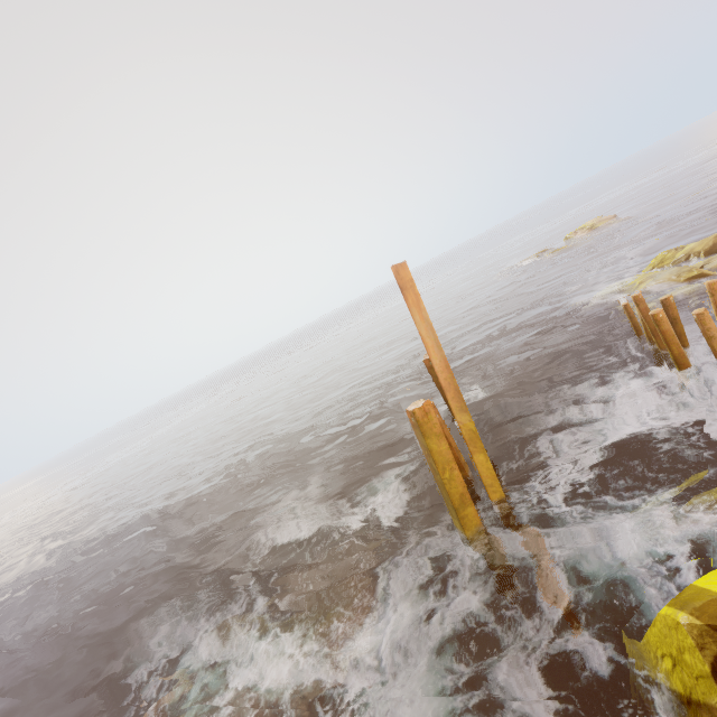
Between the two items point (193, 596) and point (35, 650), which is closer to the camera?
point (193, 596)

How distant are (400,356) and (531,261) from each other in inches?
748

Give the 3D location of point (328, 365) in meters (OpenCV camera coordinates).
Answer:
(-3.62, 0.89, 43.72)

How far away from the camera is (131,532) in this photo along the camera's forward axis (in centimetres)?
2016

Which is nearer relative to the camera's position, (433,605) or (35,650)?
(433,605)

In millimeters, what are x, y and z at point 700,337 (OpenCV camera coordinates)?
(10360, -627, 10852)

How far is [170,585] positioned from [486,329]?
21.1 metres

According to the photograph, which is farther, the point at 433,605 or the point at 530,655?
the point at 433,605

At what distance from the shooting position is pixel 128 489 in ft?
107

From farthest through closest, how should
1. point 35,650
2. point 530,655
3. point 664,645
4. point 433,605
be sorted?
point 35,650 > point 433,605 > point 530,655 > point 664,645

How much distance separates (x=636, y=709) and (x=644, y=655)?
94 centimetres

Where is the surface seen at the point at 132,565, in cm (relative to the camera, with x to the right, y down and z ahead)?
(-993, 909, 1577)

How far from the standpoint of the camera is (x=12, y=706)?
34.1 feet

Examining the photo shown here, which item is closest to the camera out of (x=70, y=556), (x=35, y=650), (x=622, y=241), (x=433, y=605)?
(x=433, y=605)

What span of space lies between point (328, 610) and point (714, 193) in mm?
40589

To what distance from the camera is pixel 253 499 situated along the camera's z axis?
52.7 ft

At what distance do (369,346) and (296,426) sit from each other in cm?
1959

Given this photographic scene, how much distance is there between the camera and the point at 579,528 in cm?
689

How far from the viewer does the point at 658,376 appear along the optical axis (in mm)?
10078

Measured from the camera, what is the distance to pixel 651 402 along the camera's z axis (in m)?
9.21

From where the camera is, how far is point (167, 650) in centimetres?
939

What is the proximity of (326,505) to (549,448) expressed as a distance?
7.32 m

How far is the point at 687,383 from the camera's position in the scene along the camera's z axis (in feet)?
27.3
